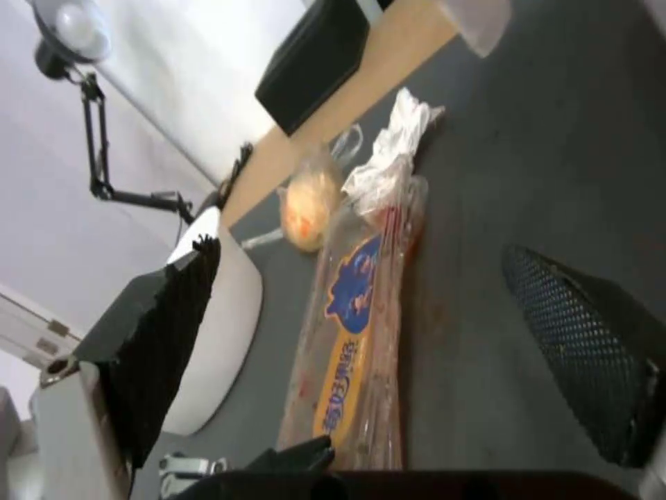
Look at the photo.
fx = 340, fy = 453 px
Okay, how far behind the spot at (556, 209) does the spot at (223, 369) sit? 170 mm
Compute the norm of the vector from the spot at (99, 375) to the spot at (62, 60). 806 mm
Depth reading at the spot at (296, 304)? 367 mm
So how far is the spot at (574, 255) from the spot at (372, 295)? 121 mm
